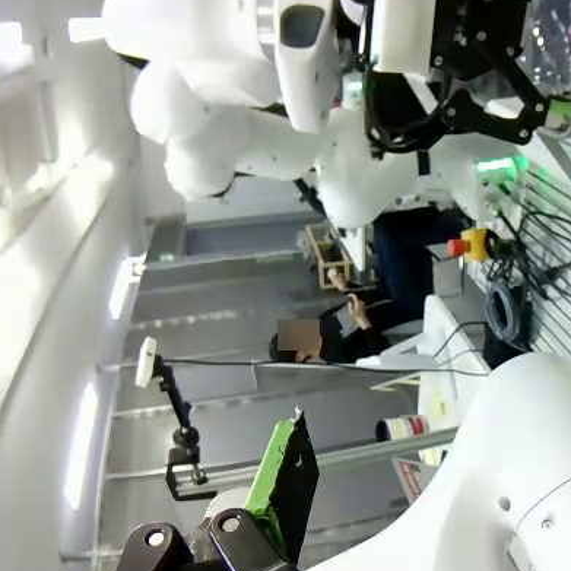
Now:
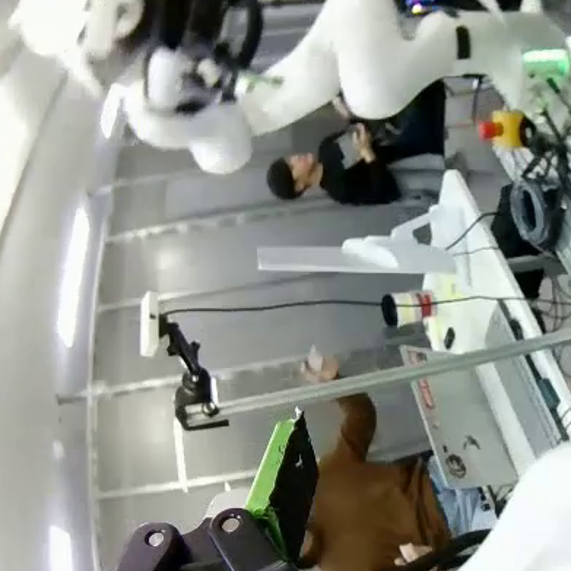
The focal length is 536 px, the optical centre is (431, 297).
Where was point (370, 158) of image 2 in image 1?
[365, 325]
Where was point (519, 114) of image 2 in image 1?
[483, 230]
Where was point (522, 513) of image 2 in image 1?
[470, 435]
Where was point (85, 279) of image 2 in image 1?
[92, 448]
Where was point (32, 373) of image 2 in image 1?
[36, 523]
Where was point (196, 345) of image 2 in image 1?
[188, 404]
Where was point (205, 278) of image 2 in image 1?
[211, 454]
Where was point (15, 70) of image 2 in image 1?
[30, 234]
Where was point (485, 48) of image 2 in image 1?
[442, 164]
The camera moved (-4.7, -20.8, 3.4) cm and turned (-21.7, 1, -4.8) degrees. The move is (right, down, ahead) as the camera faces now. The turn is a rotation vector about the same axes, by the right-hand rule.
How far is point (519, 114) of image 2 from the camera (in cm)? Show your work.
Same point in image 1: (483, 230)
Lens distortion: too large to triangulate
Depth ≈ 101.9 cm
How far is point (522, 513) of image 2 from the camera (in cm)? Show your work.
Same point in image 1: (470, 435)
Lens distortion: too large to triangulate
Depth ≈ 37.3 cm
